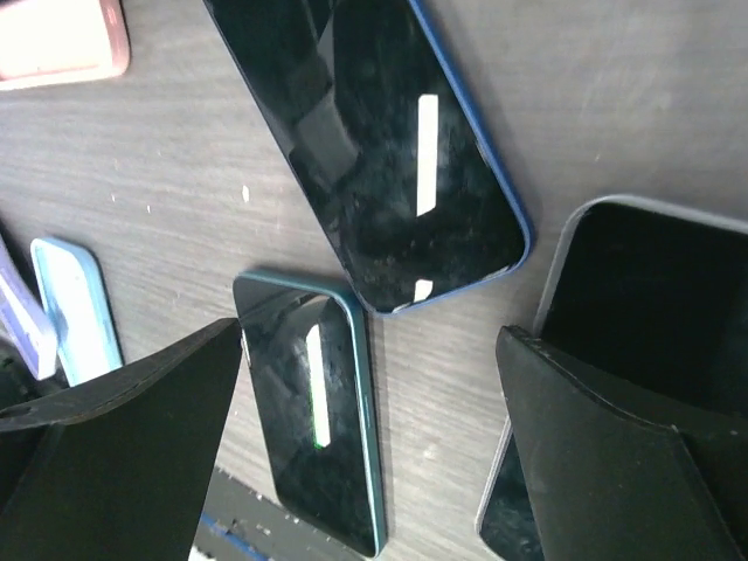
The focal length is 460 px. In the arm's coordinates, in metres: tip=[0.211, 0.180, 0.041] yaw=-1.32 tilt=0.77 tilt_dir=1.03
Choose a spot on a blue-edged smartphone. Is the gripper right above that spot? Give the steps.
Blue-edged smartphone: at (369, 111)
Where the gripper would land: (398, 314)
Error right in the image ≈ -0.010 m
Error up in the image ≈ 0.069 m
Image right, in the arm's axes = (cos(yaw), sin(yaw)) = (cos(-1.32), sin(-1.32)) = (0.248, -0.969)
Image up, in the arm's axes = (-sin(yaw), cos(yaw)) = (0.969, 0.248)
Move = error right × image right + error up × image up = -0.010 × (0.248, -0.969) + 0.069 × (0.969, 0.248) = (0.064, 0.027) m
Goal = tip + move = (0.211, 0.180) + (0.064, 0.027) = (0.275, 0.207) m
Length of the move = √(0.064² + 0.027²) = 0.069 m
Lined up (within 0.02 m)? 0.069 ≥ 0.02, so no
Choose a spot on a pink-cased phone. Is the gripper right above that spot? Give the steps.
Pink-cased phone: at (55, 41)
Where the gripper would land: (398, 314)
Error right in the image ≈ -0.212 m
Error up in the image ≈ 0.102 m
Image right, in the arm's axes = (cos(yaw), sin(yaw)) = (cos(-1.32), sin(-1.32)) = (0.248, -0.969)
Image up, in the arm's axes = (-sin(yaw), cos(yaw)) = (0.969, 0.248)
Move = error right × image right + error up × image up = -0.212 × (0.248, -0.969) + 0.102 × (0.969, 0.248) = (0.046, 0.231) m
Goal = tip + move = (0.211, 0.180) + (0.046, 0.231) = (0.257, 0.411) m
Length of the move = √(0.046² + 0.231²) = 0.236 m
Lined up (within 0.02 m)? 0.236 ≥ 0.02, so no
